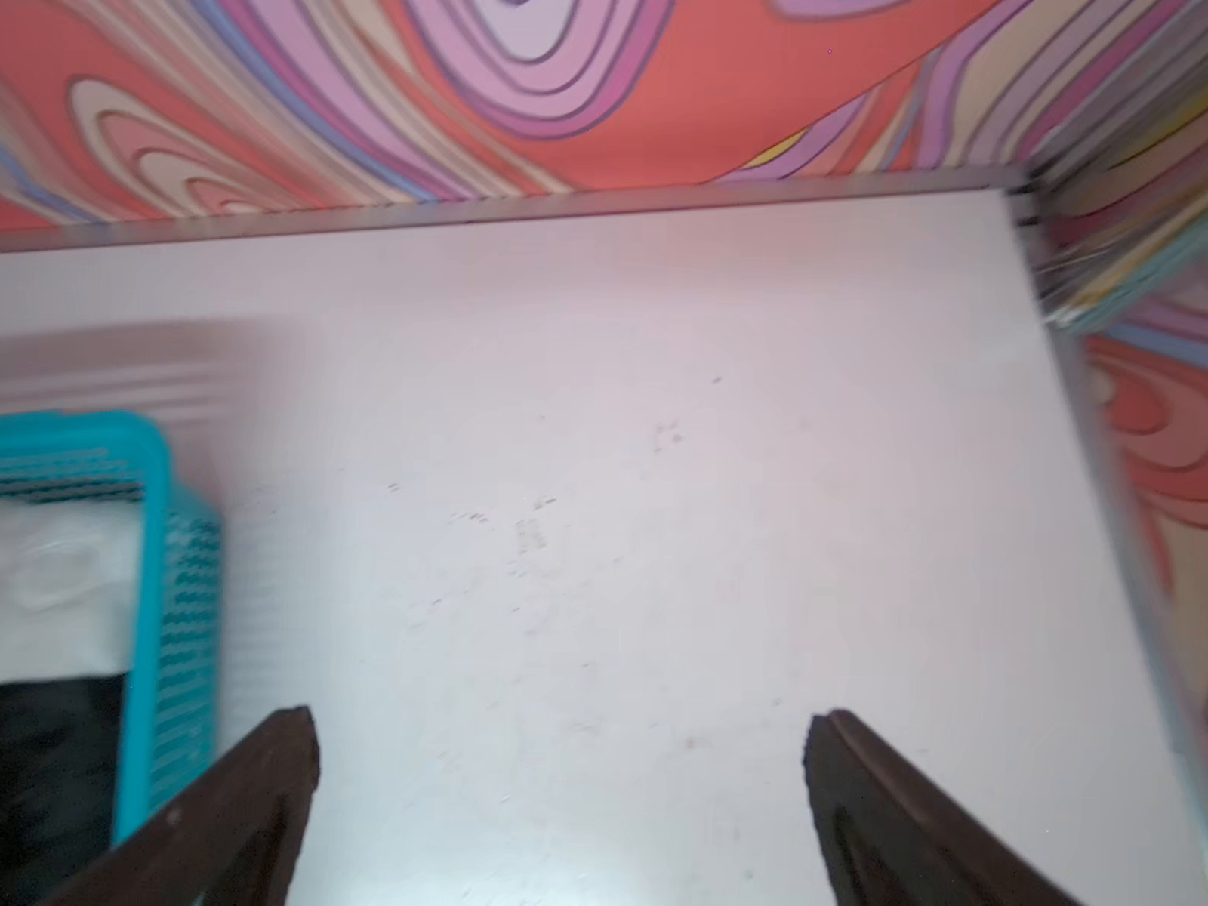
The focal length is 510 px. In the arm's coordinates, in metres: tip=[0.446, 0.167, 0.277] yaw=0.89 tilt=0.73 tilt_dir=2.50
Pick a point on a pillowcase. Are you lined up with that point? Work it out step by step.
Pillowcase: at (4, 613)
Going straight down, the gripper lands at: (596, 639)
Error right in the image ≈ -0.311 m
Error up in the image ≈ 0.014 m
Image right, in the arm's axes = (cos(yaw), sin(yaw)) = (cos(0.89), sin(0.89)) = (0.629, 0.777)
Image up, in the arm's axes = (-sin(yaw), cos(yaw)) = (-0.777, 0.629)
Move = error right * image right + error up * image up = -0.311 * (0.629, 0.777) + 0.014 * (-0.777, 0.629) = (-0.206, -0.233) m
Goal = tip + move = (0.446, 0.167) + (-0.206, -0.233) = (0.240, -0.066) m
Distance to move = sqrt((-0.206)^2 + (-0.233)^2) = 0.311 m
Lined up (within 0.02 m)? 0.311 >= 0.02, so no
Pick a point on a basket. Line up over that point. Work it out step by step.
Basket: at (152, 471)
Going straight down, the gripper lands at: (596, 639)
Error right in the image ≈ -0.242 m
Error up in the image ≈ 0.084 m
Image right, in the arm's axes = (cos(yaw), sin(yaw)) = (cos(0.89), sin(0.89)) = (0.629, 0.777)
Image up, in the arm's axes = (-sin(yaw), cos(yaw)) = (-0.777, 0.629)
Move = error right * image right + error up * image up = -0.242 * (0.629, 0.777) + 0.084 * (-0.777, 0.629) = (-0.217, -0.135) m
Goal = tip + move = (0.446, 0.167) + (-0.217, -0.135) = (0.229, 0.032) m
Distance to move = sqrt((-0.217)^2 + (-0.135)^2) = 0.256 m
Lined up before moving (within 0.02 m)? 0.256 >= 0.02, so no
